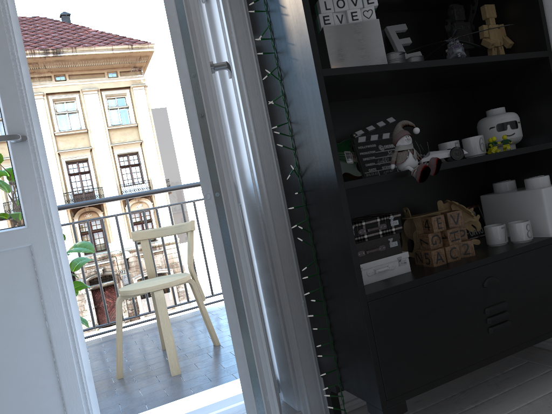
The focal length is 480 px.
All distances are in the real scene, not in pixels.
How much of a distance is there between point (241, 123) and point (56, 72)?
23.6 m

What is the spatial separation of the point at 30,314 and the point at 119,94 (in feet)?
77.3

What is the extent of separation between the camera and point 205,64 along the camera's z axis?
1080mm

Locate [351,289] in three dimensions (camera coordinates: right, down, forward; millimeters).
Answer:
(202, 211, 1287)

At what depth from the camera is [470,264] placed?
4.62ft

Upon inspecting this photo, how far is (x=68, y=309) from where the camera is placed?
4.79ft

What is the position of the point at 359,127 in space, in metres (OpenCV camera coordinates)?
(0.29, -0.29, 1.68)

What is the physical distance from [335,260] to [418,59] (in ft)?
2.67

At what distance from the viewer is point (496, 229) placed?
1578 millimetres

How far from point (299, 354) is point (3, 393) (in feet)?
2.91

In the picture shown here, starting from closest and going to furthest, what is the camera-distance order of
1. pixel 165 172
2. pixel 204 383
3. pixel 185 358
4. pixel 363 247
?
1. pixel 363 247
2. pixel 204 383
3. pixel 185 358
4. pixel 165 172

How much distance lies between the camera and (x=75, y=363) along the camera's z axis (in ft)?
4.78

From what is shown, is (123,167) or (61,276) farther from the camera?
(123,167)

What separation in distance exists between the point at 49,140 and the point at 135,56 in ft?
18.6

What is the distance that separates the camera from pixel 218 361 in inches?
93.3

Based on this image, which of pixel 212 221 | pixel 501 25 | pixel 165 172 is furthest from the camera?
pixel 165 172

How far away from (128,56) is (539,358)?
79.0 ft

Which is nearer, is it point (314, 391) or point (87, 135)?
point (314, 391)

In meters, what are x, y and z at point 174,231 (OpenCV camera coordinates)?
(-0.58, 0.12, 2.75)

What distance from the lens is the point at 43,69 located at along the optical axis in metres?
21.7

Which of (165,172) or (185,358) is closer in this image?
(185,358)

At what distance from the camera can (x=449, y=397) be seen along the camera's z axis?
5.25ft

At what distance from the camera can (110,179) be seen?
74.4 ft
